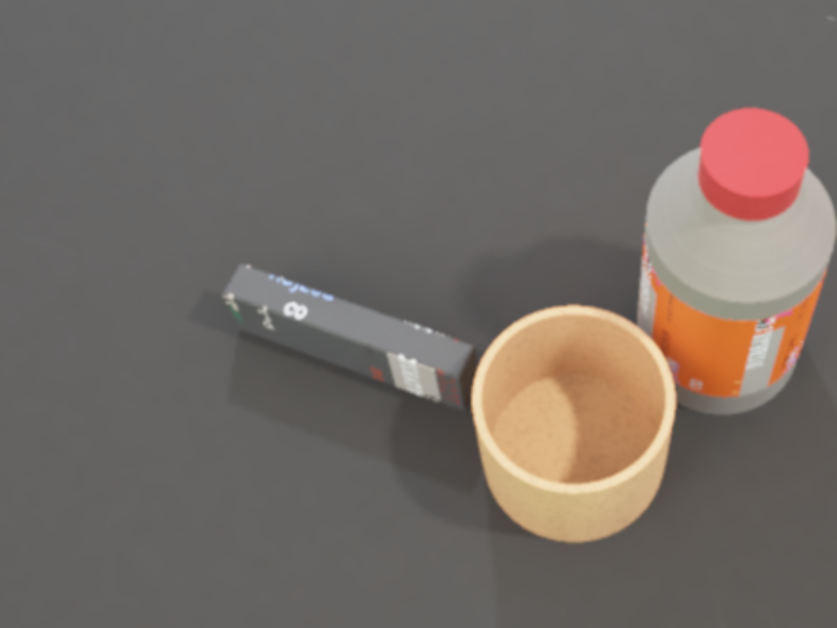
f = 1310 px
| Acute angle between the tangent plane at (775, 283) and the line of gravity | 34 degrees |
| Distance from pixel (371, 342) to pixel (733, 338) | 12.2 cm |
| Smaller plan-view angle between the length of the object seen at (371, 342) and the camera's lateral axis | 24 degrees |
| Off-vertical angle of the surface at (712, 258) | 34 degrees |
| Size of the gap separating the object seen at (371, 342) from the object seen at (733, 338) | 5.7 cm |
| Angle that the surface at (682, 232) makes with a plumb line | 34 degrees |
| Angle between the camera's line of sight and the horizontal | 62 degrees |
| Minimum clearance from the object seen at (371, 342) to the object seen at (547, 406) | 0.9 cm |
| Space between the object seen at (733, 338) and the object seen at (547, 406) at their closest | 0.7 cm |
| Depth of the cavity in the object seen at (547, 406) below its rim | 4.4 cm |
